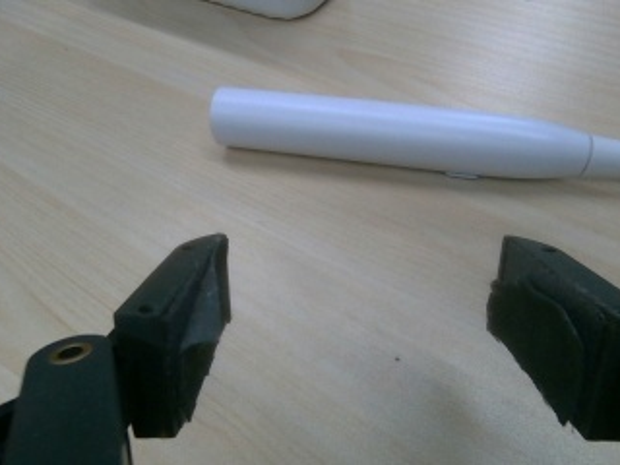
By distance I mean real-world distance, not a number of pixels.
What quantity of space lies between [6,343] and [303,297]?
0.349 ft

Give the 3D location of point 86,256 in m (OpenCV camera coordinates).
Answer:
(-0.089, 0.010, 0.169)

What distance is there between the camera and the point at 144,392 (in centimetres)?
6.8

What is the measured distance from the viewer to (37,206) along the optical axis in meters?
0.186

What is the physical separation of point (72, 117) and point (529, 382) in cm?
23.4

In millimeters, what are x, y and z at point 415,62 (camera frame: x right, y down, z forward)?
(56, -89, 219)

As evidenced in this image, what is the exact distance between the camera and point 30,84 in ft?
0.772

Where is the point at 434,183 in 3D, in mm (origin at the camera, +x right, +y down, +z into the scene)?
(52, -21, 174)

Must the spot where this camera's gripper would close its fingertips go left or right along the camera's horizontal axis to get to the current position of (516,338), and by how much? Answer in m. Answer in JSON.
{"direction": "right", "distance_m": 0.032}

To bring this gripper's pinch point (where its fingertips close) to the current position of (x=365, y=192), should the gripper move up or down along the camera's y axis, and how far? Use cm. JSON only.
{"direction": "up", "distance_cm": 2.3}

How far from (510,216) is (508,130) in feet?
0.108

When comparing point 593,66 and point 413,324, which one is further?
point 593,66

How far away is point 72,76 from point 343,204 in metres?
0.175

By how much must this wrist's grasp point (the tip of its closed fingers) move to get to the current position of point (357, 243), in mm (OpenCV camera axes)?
(6, -2, 50)

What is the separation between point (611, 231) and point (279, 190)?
0.130 meters

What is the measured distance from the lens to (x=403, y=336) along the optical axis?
0.461 feet

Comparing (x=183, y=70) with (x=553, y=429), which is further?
(x=183, y=70)

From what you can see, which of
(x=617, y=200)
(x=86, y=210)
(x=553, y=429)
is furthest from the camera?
(x=86, y=210)

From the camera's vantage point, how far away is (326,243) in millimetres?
163

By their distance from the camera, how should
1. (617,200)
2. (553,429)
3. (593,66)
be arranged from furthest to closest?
(593,66) → (617,200) → (553,429)

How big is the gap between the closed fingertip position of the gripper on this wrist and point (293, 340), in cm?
4.7

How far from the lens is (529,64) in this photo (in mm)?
211

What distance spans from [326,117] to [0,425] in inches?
5.65

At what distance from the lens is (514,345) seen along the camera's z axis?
0.089 meters

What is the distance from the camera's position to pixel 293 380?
0.446ft

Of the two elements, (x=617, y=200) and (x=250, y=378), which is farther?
(x=617, y=200)

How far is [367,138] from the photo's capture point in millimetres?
170
